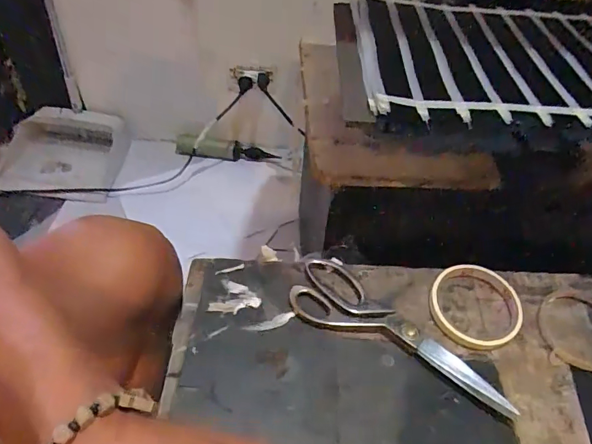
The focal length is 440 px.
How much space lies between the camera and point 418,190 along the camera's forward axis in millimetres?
537

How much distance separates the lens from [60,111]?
1.126 metres

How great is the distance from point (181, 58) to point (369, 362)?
87.4 centimetres

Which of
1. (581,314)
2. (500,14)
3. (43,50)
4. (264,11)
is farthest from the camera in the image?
(43,50)

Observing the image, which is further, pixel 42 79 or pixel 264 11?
pixel 42 79

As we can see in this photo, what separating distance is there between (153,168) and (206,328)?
870 millimetres

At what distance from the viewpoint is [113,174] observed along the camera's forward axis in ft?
3.906

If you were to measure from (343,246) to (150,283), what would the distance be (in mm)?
273

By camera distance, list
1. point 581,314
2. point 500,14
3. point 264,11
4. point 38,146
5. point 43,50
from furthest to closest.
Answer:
point 38,146 → point 43,50 → point 264,11 → point 500,14 → point 581,314

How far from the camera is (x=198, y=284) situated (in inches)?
17.36

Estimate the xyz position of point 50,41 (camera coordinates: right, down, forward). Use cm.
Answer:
(-56.7, -41.7, 100.5)

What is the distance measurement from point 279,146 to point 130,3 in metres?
0.481

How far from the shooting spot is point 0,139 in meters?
1.196

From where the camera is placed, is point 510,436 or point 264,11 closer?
point 510,436

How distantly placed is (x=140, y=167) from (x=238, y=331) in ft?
2.944

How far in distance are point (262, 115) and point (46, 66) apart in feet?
1.748

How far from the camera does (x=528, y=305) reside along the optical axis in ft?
1.480

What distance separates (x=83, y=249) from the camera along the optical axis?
1.247 feet

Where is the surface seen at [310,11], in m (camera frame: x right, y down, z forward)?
(0.024, -0.351, 0.724)

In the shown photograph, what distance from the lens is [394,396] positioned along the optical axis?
0.385 metres

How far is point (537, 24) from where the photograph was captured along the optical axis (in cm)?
57.0

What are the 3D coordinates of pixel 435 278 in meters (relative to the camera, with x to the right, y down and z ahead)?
(0.148, 0.060, 0.463)

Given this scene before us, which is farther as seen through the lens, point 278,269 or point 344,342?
point 278,269
